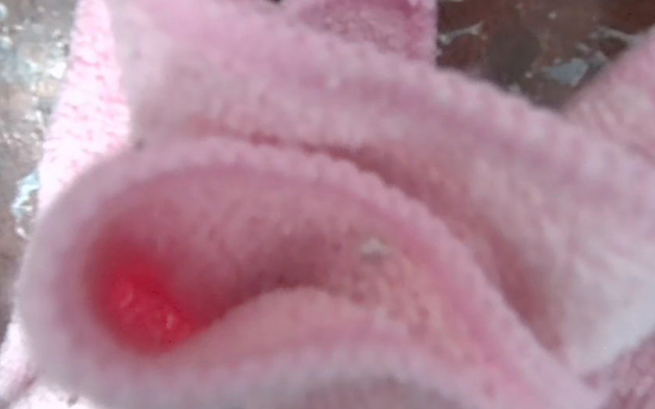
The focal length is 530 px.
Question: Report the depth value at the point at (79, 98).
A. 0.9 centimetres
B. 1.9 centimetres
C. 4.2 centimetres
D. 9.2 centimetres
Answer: D

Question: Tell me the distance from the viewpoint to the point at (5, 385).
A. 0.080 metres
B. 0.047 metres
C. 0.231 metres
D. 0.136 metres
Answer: D

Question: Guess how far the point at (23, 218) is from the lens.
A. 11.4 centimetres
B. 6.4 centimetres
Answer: A

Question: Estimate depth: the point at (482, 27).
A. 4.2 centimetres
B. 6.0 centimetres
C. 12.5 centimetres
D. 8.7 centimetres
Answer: D

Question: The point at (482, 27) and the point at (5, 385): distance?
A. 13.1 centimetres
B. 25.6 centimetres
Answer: A

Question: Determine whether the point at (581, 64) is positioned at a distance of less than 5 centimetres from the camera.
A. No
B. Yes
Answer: A

